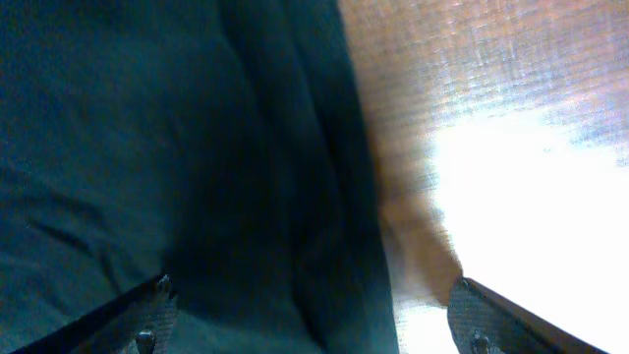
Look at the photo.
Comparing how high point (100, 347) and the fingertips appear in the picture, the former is lower.
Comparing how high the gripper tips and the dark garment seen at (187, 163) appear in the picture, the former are lower.
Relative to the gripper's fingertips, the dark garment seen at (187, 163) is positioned 3 centimeters to the left, 4 centimeters up and 1 centimeter forward.
